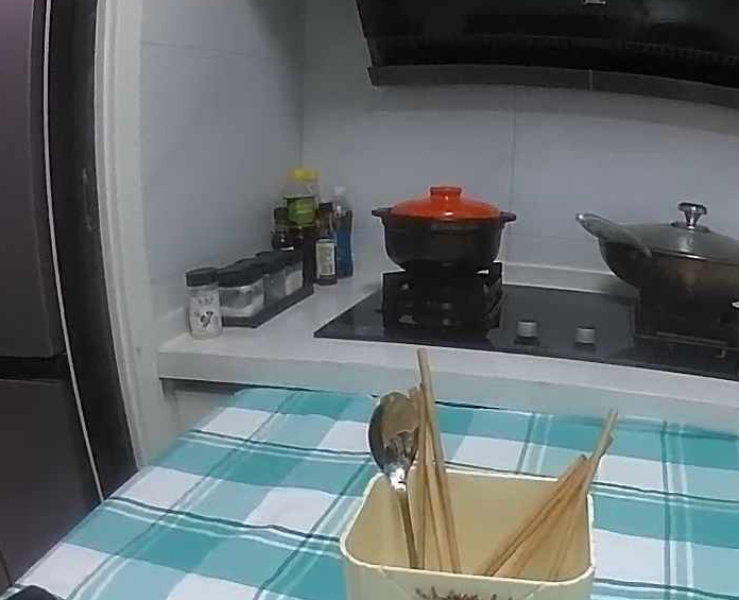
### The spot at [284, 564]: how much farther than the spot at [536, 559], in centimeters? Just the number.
13.5

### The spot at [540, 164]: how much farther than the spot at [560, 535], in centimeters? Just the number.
90.7

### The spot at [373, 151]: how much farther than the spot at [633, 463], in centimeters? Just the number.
74.5

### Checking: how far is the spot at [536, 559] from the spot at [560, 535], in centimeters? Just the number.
2.4

